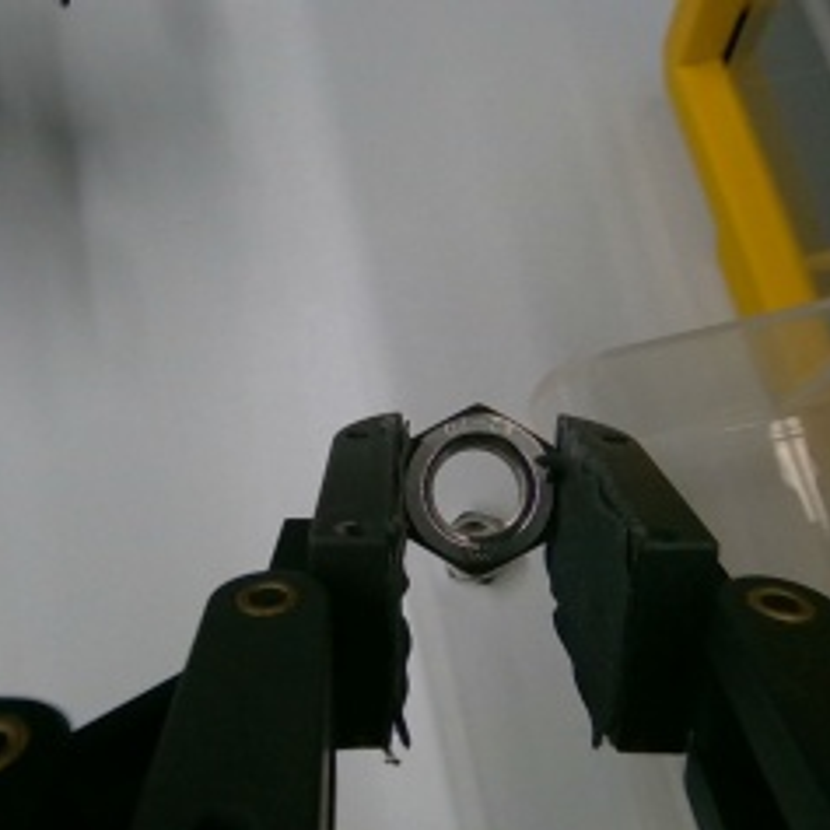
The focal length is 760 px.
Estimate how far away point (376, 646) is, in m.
0.075
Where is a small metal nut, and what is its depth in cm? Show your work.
Position in the image: (478, 551)
Endpoints: (413, 447), (542, 532)
Span in pixels = √((542 - 413)² + (532 - 447)²) = 154 px
Physical span ≈ 1.9 cm
Depth = focal length × physical span / span in pixels = 760 × 1.9 / 154 = 9.4 cm
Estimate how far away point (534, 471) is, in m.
0.094
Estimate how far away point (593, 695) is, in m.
0.081
